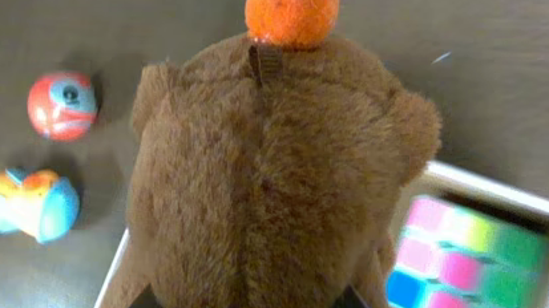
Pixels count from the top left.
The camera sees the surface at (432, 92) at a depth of 28.7cm.
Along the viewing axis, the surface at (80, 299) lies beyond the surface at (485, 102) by 8.9cm.
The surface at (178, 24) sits 37.8cm from the camera.
